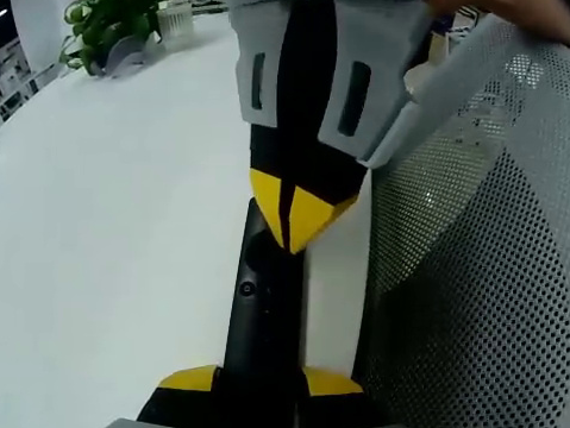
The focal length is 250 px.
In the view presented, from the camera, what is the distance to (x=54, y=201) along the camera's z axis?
0.18 m

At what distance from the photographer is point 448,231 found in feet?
0.48

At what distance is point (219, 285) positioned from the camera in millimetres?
145

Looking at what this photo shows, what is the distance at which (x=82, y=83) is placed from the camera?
1.400 ft

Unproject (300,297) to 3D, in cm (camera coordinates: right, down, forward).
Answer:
(1.0, 4.8, 14.0)

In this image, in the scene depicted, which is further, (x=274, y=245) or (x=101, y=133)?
(x=101, y=133)

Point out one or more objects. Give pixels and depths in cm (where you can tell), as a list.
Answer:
- potted plant (106, 26)
- long black remote (255, 318): 12.6 cm
- white table (82, 235): 15.9 cm

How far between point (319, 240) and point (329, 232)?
0.034 feet

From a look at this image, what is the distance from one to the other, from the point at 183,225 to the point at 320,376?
0.14 metres

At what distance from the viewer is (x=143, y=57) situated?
1.405 feet

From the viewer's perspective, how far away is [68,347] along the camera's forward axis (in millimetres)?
104

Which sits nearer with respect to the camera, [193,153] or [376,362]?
[376,362]

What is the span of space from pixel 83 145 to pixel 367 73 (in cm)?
33.3

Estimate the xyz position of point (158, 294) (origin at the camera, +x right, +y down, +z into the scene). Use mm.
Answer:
(-79, 49, 138)

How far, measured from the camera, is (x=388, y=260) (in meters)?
0.16

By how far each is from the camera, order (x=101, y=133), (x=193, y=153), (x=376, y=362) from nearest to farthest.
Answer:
1. (x=376, y=362)
2. (x=193, y=153)
3. (x=101, y=133)

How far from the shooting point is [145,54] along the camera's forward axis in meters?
0.43

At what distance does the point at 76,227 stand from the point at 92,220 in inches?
0.72
